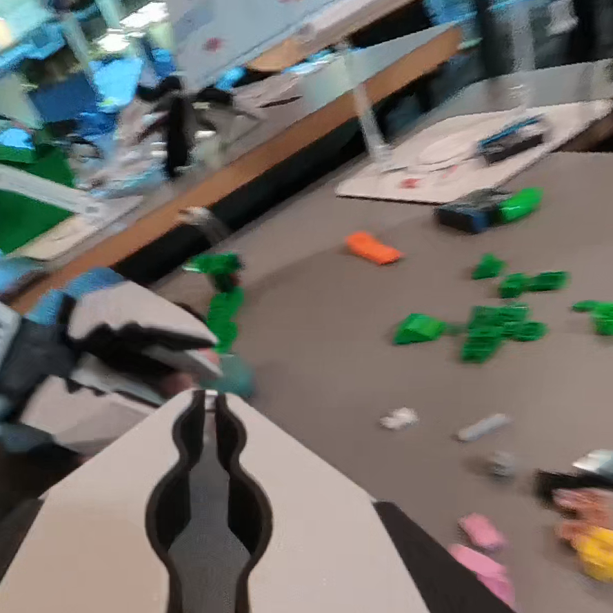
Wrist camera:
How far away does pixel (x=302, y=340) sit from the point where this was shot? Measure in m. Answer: 0.442 meters
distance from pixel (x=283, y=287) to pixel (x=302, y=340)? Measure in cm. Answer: 11.3 centimeters
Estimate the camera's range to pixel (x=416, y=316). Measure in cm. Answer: 38.9 centimeters
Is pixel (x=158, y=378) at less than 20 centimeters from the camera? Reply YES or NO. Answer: NO
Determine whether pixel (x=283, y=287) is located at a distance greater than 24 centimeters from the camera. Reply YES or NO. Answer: YES
